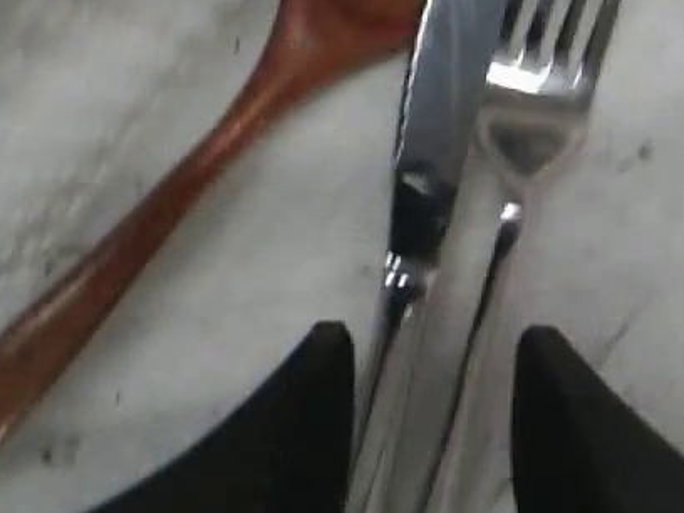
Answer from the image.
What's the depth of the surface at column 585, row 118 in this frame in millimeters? Roughly 178 mm from the viewpoint.
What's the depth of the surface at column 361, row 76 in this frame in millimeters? Roughly 182 mm from the viewpoint.
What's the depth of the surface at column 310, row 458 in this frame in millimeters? Roughly 87 mm from the viewpoint.
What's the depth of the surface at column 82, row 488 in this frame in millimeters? Roughly 196 mm from the viewpoint.
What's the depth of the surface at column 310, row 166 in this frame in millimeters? Roughly 185 mm from the viewpoint.
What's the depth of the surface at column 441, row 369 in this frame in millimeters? Roughly 191 mm from the viewpoint.
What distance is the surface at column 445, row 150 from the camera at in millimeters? The camera is 176 mm from the surface at column 445, row 150.
